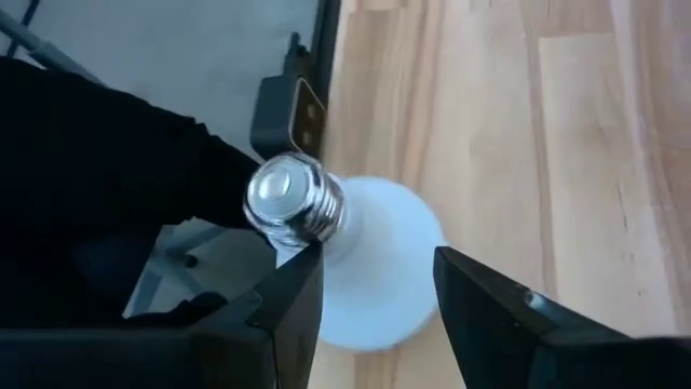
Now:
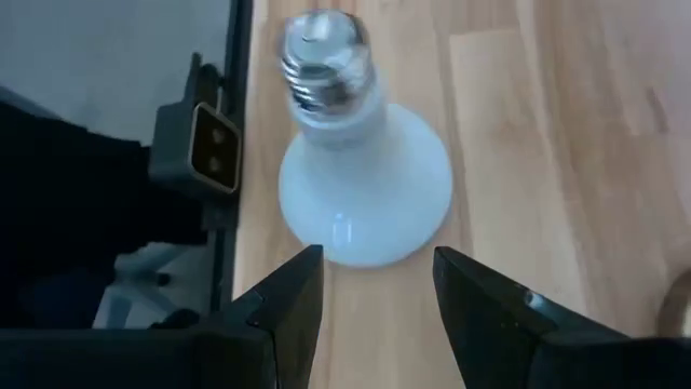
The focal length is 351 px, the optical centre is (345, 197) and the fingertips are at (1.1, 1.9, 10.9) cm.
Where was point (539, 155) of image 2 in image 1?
[629, 158]
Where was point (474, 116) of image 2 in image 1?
[561, 117]
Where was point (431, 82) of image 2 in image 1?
[518, 82]
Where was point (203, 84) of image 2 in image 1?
[301, 61]
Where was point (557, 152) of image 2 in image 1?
[649, 157]
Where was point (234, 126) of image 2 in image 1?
[322, 106]
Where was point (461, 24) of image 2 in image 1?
[553, 26]
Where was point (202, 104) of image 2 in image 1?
[302, 78]
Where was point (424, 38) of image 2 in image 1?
[513, 40]
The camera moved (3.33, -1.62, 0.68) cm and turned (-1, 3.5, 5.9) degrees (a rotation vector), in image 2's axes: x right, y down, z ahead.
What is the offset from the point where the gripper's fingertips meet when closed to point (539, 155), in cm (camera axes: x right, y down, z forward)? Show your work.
Same point in image 1: (629, 158)
Lens distortion: small
Corrected for the turn = (629, 158) rotated by (1, -3.5, -5.9) degrees = (590, 127)
Parallax in x = 590 - 539 = 51 px
Pixels from centre = 590 - 345 = 245 px
Depth = (focal length * move right - pixels from centre * move ahead) / parallax = (351 * 3.33 - 245 * 0.68) / 51 = (1168.83 - 166.6) / 51 = 1002.23 / 51 = 19.7 cm
Right of the camera = (x - centre x) * depth / focal length = (539 - 345) * 19.7 / 351 = 10.9 cm
Down from the camera = (y - centre y) * depth / focal length = (155 - 197) * 19.7 / 351 = -2.4 cm
Offset = (right, down, depth) - fingertips = (10.9, -2.4, 19.7) - (1.1, 1.9, 10.9) = (9.8, -4.3, 8.8) cm
If I closed now, would that point be between the fingertips? no
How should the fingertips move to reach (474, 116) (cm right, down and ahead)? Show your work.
Same point in image 1: (561, 117)
Lens distortion: small
Corrected for the turn = (561, 117) rotated by (1, -3.5, -5.9) degrees = (524, 93)
Parallax in x = 524 - 474 = 50 px
Pixels from centre = 524 - 345 = 179 px
Depth = (focal length * move right - pixels from centre * move ahead) / parallax = (351 * 3.33 - 179 * 0.68) / 50 = (1168.83 - 121.72) / 50 = 1047.11 / 50 = 20.9 cm
Right of the camera = (x - centre x) * depth / focal length = (474 - 345) * 20.9 / 351 = 7.7 cm
Down from the camera = (y - centre y) * depth / focal length = (116 - 197) * 20.9 / 351 = -4.8 cm
Offset = (right, down, depth) - fingertips = (7.7, -4.8, 20.9) - (1.1, 1.9, 10.9) = (6.6, -6.7, 10.0) cm
If I closed now, would that point be between the fingertips? no
